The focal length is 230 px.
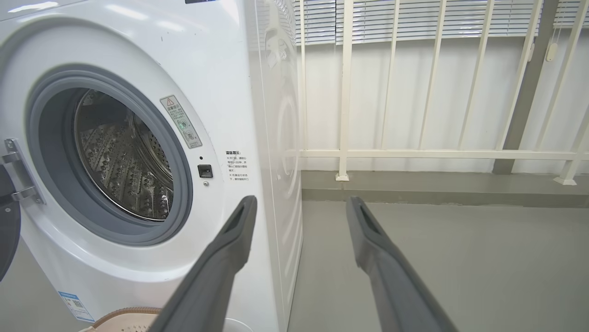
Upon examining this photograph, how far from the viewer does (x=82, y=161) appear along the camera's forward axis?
1.699 ft

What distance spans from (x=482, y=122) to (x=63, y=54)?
1747mm

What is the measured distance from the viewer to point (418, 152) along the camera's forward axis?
49.12 inches

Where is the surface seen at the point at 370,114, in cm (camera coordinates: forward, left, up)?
(131.6, -45.3, 40.9)

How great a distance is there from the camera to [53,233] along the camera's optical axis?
19.27 inches

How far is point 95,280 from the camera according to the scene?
1.703 ft

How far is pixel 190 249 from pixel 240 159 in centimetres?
24.4

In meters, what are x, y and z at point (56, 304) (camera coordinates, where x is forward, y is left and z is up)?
(0.705, 0.781, -0.395)

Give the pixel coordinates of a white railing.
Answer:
(414, 152)

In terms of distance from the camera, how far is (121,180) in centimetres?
70.4

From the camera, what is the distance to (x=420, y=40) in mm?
1138

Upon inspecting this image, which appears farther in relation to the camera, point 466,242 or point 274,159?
point 466,242

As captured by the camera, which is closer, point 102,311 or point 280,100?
point 280,100

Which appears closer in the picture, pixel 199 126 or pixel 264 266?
pixel 199 126

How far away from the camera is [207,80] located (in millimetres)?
300

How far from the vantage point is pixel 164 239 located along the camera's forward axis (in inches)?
18.14

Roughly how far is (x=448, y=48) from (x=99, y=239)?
1631 millimetres

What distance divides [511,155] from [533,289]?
0.868 metres
